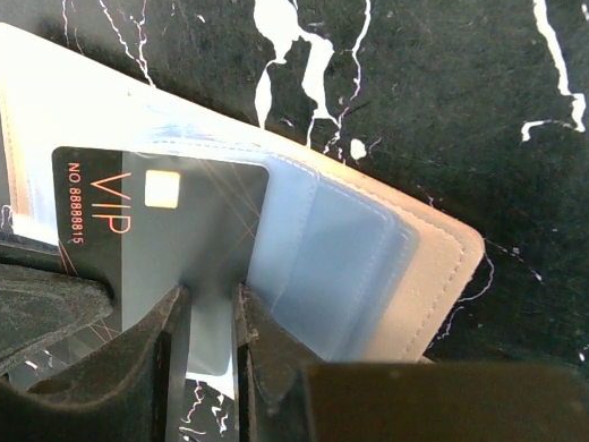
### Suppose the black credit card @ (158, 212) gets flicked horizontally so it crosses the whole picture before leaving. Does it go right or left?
Right.

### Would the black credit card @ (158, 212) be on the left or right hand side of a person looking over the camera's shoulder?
Left.

